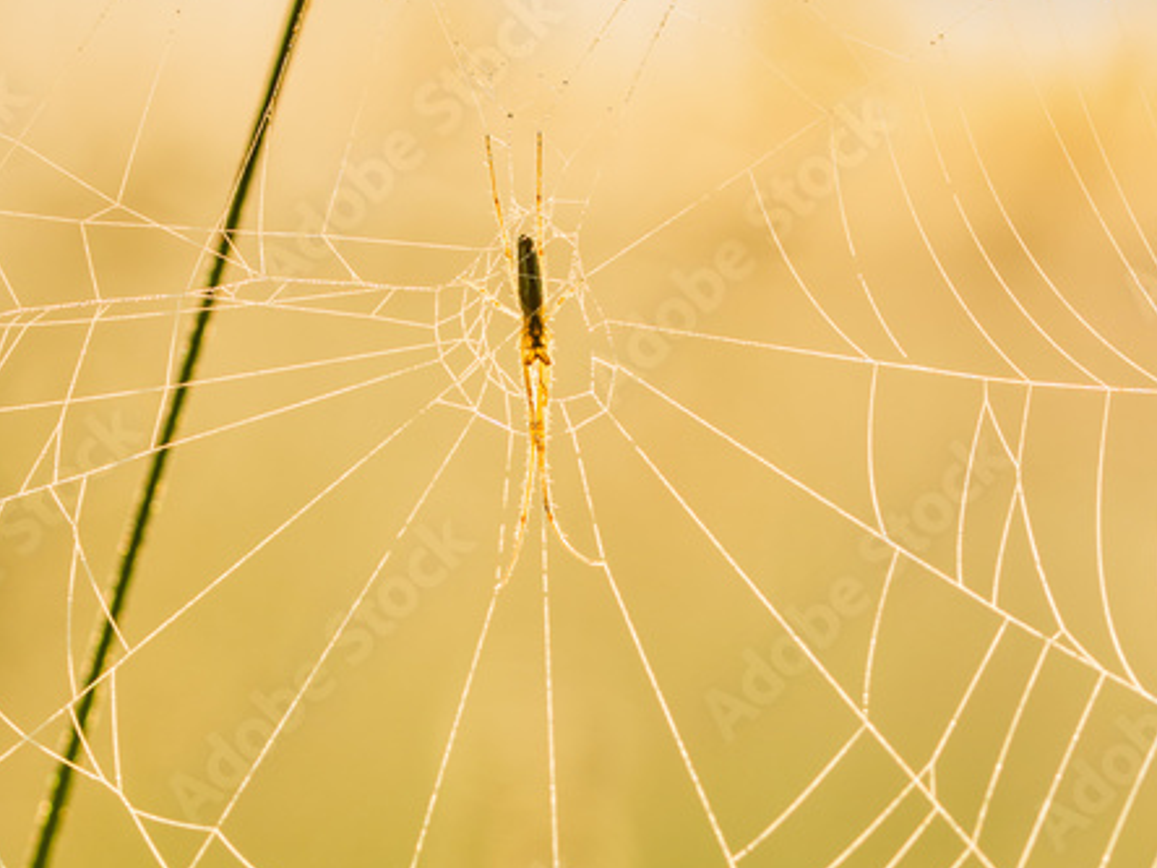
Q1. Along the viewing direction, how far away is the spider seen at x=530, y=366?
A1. 4.4 inches or so.

